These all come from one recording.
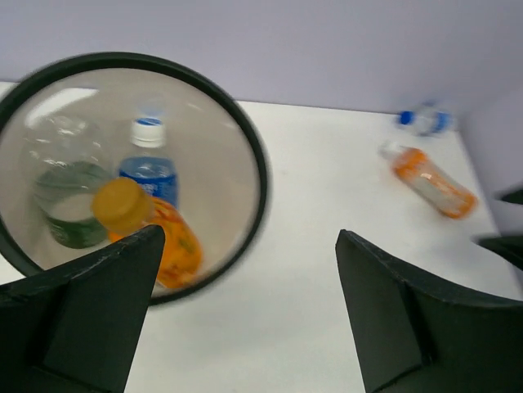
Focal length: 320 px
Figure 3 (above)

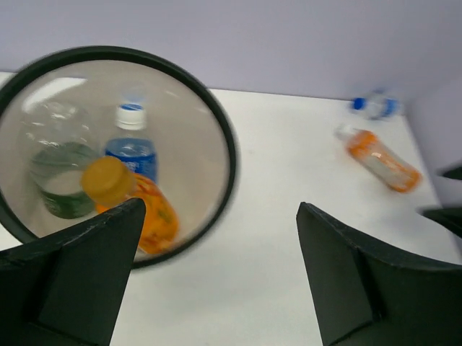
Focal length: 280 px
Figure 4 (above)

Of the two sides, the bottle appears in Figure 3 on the right.
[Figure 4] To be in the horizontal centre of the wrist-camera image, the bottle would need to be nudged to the left.
